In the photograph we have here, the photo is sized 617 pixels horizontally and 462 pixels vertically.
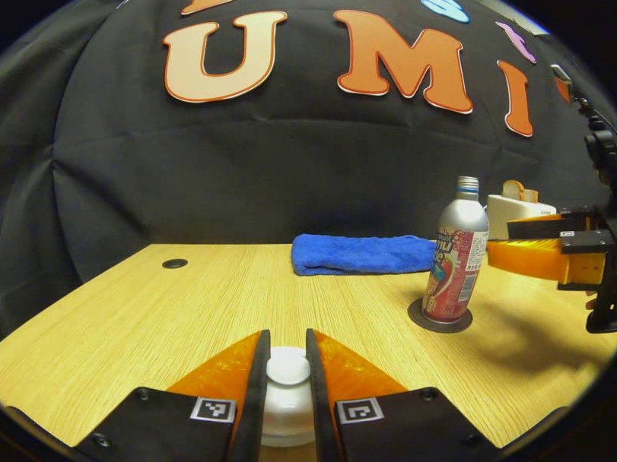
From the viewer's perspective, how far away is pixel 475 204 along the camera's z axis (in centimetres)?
22.9

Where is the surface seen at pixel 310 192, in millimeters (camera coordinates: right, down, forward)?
(5, -104, 572)

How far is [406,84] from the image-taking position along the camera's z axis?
447 mm

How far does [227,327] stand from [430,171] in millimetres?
587

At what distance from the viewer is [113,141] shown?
436mm

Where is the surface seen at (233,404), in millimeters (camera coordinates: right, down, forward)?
(-24, 69, 61)

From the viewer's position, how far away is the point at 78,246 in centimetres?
46.4

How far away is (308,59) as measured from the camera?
43.6 centimetres

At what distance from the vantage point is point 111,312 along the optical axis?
258mm

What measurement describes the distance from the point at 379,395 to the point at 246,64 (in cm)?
66.5

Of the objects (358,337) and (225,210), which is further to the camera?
(225,210)

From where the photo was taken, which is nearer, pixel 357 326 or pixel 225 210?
pixel 357 326

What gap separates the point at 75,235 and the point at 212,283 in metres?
0.49

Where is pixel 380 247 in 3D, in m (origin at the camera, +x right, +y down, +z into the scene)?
(0.156, 0.040, 0.513)

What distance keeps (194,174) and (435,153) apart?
60.1cm

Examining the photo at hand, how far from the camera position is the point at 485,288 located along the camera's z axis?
34.3cm

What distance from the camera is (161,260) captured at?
491mm

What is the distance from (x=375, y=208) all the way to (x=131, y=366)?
59.8 cm

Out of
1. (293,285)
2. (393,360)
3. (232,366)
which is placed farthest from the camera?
(293,285)

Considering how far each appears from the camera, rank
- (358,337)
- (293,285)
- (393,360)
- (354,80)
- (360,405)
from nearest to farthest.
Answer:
(360,405)
(393,360)
(358,337)
(293,285)
(354,80)

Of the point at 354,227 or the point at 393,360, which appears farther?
the point at 354,227

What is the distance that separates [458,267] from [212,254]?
50.5 cm

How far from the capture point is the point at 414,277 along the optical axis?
0.42 m
